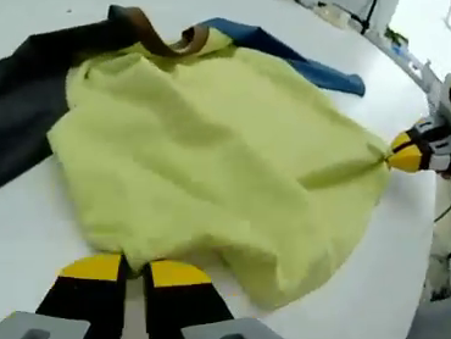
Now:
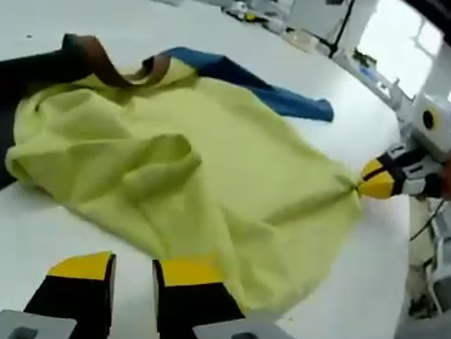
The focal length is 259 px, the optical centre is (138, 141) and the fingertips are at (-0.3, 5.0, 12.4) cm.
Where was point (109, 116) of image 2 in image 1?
[155, 82]
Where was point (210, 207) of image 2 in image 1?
[247, 173]
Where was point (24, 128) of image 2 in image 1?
[76, 94]
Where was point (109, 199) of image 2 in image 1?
[151, 162]
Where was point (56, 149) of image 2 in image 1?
[106, 113]
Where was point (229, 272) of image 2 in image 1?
[261, 243]
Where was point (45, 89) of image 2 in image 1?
[93, 58]
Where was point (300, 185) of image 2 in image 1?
[333, 153]
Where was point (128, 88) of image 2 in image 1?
[171, 57]
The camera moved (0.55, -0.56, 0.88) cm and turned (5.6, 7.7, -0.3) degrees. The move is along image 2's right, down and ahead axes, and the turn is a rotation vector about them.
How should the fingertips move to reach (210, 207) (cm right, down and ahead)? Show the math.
Same point in image 1: (247, 173)
Lens distortion: too large to triangulate
Estimated depth ≈ 15.3 cm
Right of the camera ≈ 4.5 cm
Down from the camera ≈ 4.1 cm
Offset = (right, down, depth) − fingertips = (4.5, 4.1, 15.3) − (-0.3, 5.0, 12.4) = (4.8, -0.9, 2.9) cm
Is that point where the fingertips would close? no
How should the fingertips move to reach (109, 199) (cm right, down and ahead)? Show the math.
Same point in image 1: (151, 162)
Lens distortion: too large to triangulate
Estimated depth ≈ 16.2 cm
Right of the camera = (x − centre x) × depth ÷ focal length = (109 − 138) × 16.2 ÷ 259 = -1.8 cm
Down from the camera = (y − centre y) × depth ÷ focal length = (199 − 141) × 16.2 ÷ 259 = 3.6 cm
Offset = (right, down, depth) − fingertips = (-1.8, 3.6, 16.2) − (-0.3, 5.0, 12.4) = (-1.5, -1.4, 3.8) cm
Is that point where the fingertips would close? no
